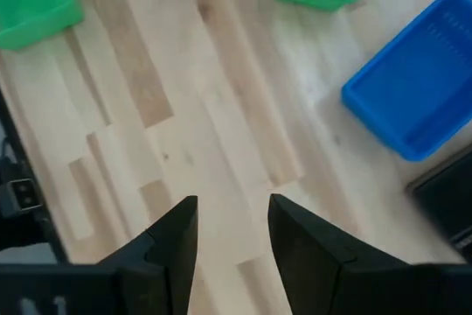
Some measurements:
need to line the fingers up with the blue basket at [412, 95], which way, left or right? Right.
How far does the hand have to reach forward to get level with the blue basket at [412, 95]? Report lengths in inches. 10.3 inches.
